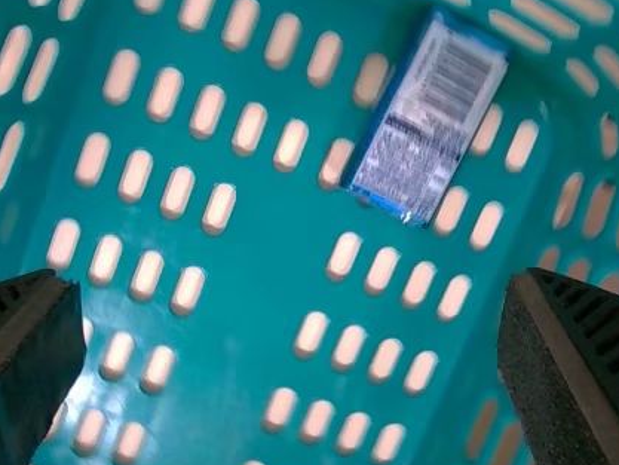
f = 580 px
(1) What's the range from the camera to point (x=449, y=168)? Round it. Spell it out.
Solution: nine inches
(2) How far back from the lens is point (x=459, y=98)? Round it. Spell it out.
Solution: nine inches
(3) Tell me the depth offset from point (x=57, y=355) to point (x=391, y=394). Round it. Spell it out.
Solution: six inches
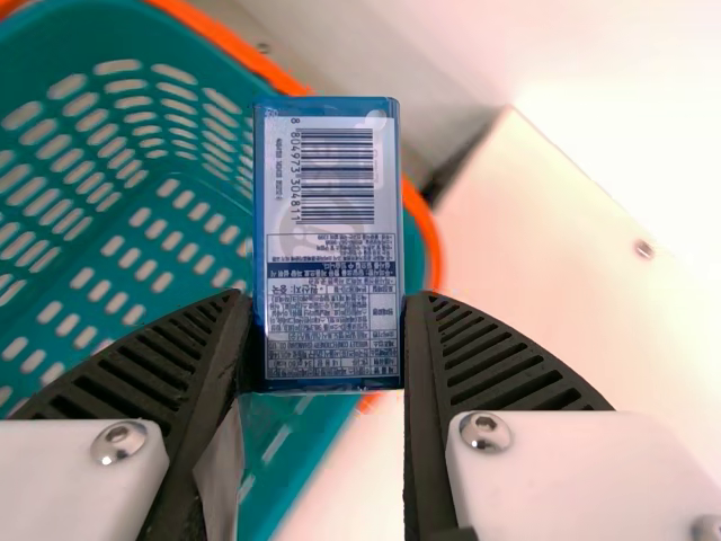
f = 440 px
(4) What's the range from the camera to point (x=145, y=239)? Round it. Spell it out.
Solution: sixteen inches
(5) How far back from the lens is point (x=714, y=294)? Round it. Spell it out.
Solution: fifteen inches
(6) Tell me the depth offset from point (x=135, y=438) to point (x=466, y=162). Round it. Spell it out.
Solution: eleven inches
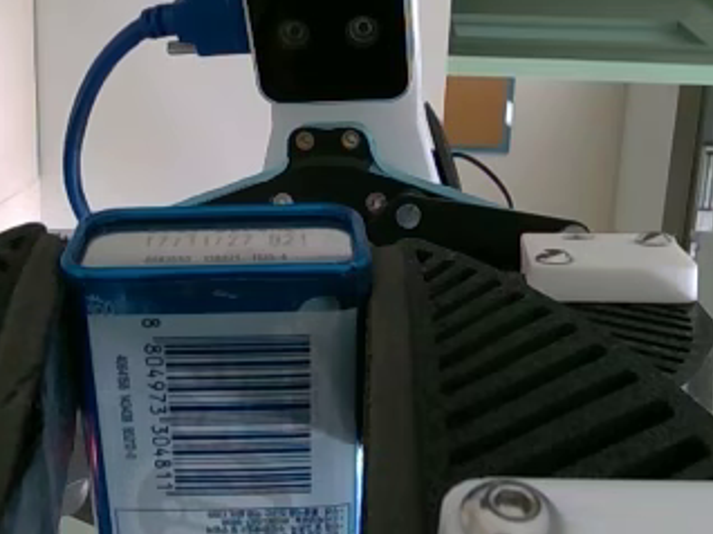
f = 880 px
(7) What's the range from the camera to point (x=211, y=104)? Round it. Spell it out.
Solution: thirty-two inches
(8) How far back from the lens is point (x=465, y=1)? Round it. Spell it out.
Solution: eighty-two inches
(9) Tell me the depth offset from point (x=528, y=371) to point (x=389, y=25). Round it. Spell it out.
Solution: five inches
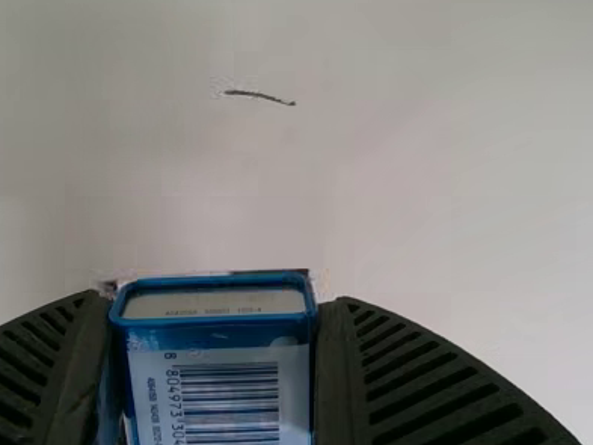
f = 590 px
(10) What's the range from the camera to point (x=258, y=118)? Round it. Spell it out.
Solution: seven inches
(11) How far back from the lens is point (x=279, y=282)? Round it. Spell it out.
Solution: five inches
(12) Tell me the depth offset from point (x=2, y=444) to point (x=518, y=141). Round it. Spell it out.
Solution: six inches
